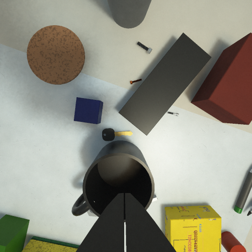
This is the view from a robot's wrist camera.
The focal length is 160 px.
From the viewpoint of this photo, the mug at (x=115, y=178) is 25 centimeters away.
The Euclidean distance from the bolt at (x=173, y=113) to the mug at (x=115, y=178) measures 14 centimeters.
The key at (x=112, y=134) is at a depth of 25 centimeters.
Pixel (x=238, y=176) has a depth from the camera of 26 centimeters.
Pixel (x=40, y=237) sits 26 centimeters from the camera.
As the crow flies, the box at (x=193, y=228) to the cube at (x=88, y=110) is 22 centimeters.
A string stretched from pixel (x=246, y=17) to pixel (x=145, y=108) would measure 21 centimeters.
